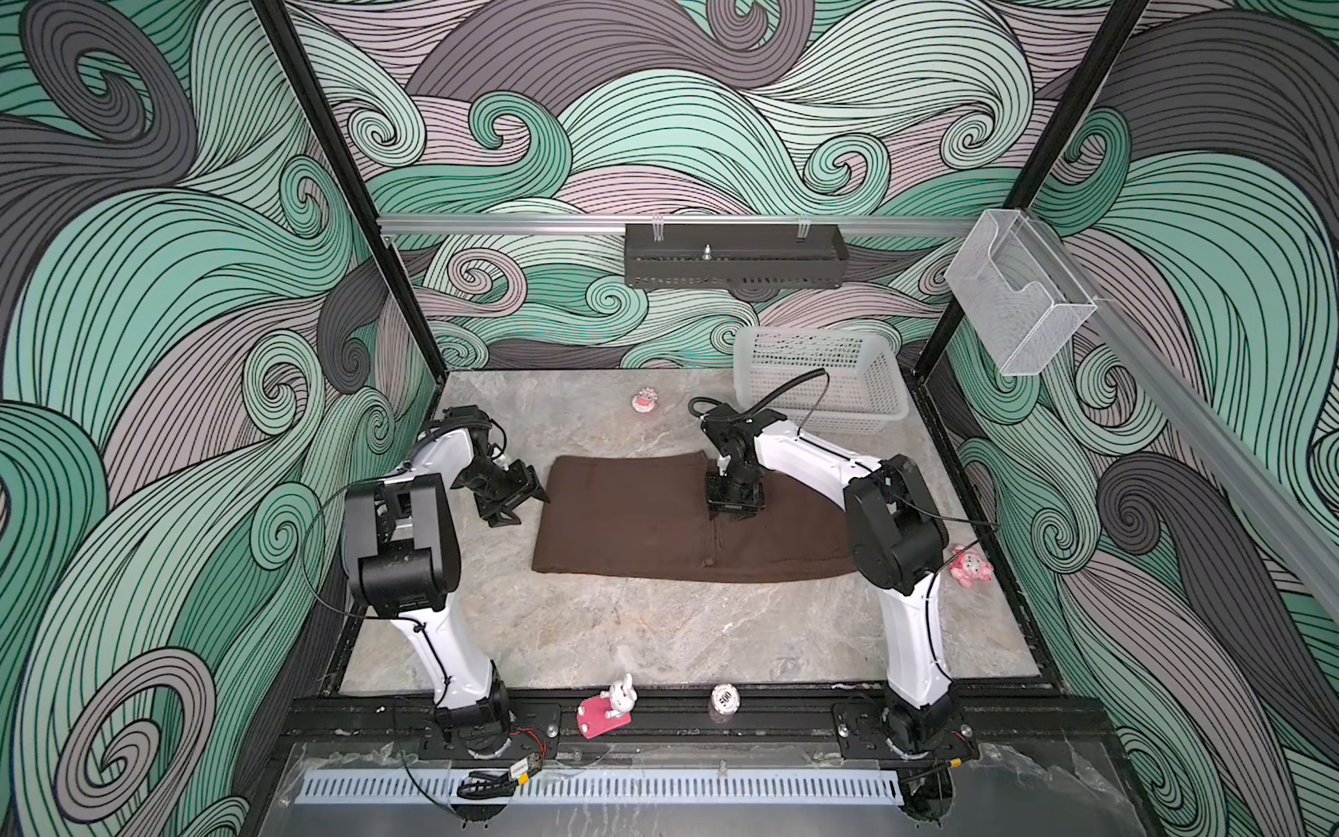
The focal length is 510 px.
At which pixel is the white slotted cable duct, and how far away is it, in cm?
(752, 786), 70.9 cm
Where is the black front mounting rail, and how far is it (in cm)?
(1018, 721), 76.7 cm
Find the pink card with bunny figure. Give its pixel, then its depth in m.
(609, 711), 0.721 m
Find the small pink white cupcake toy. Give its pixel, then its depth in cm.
(646, 401), 114.7 cm
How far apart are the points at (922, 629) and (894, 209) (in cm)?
77.1
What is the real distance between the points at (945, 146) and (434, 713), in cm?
118.2
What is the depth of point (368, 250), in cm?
99.6
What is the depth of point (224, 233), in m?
0.665
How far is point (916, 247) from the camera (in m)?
1.047
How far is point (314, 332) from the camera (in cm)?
83.7
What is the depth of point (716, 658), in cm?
82.1
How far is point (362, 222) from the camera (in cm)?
95.8
